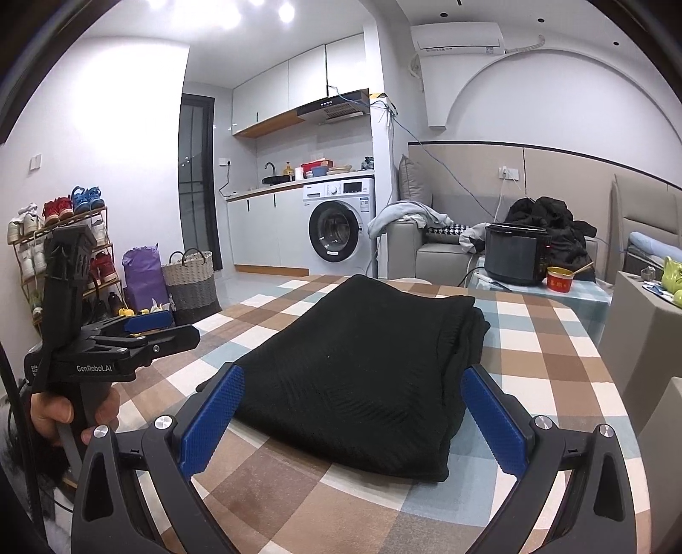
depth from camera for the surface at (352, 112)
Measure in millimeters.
2063 mm.
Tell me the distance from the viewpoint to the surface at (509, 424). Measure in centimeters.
6.5 cm.
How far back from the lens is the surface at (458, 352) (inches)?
11.1 in.
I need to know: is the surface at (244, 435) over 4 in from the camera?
Yes.
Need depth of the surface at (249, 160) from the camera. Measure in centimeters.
268.7 cm.
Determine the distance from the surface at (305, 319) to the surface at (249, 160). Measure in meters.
3.062 m.
